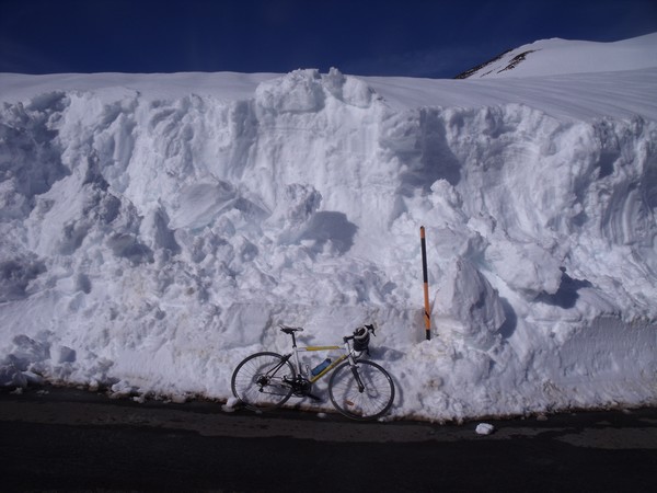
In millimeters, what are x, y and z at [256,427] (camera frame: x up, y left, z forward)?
(-2017, 798, 4738)

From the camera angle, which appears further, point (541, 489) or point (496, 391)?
point (496, 391)

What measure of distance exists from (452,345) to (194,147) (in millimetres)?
5751

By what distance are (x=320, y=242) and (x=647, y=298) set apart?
5.41 meters

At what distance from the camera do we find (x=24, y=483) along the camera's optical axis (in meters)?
3.67

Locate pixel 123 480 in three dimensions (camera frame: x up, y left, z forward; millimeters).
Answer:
(-2081, 1827, 3789)

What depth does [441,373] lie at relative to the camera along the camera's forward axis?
5.50 metres

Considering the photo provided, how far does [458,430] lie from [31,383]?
17.2 feet

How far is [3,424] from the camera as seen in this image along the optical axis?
4.51 m

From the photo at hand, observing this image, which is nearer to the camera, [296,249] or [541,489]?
[541,489]

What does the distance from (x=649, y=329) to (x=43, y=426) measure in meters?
8.24

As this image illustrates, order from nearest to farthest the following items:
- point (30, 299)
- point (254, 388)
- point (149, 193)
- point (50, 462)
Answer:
1. point (50, 462)
2. point (254, 388)
3. point (30, 299)
4. point (149, 193)

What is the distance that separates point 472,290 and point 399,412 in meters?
1.96

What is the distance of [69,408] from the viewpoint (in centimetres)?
488

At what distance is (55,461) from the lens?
156 inches

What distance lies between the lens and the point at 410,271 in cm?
672

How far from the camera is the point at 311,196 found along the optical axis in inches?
287

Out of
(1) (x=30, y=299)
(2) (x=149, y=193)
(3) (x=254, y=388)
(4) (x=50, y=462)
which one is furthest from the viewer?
(2) (x=149, y=193)

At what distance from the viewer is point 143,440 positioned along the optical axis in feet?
14.3

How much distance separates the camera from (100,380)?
5.39 meters

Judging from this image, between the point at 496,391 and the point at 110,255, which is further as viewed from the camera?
the point at 110,255

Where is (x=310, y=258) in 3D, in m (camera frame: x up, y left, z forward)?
(-0.19, 0.30, 6.96)

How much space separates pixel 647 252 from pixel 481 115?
413 centimetres
